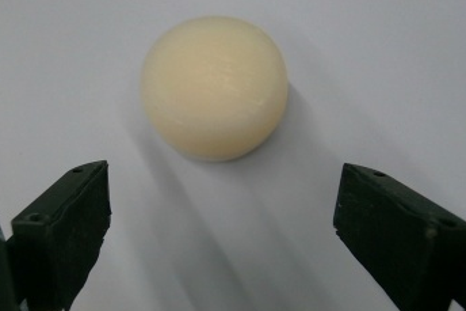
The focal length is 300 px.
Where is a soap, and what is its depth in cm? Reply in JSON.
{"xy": [218, 118], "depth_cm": 12.1}
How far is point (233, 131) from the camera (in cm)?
12.2
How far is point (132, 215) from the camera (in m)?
0.138
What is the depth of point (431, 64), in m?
0.149
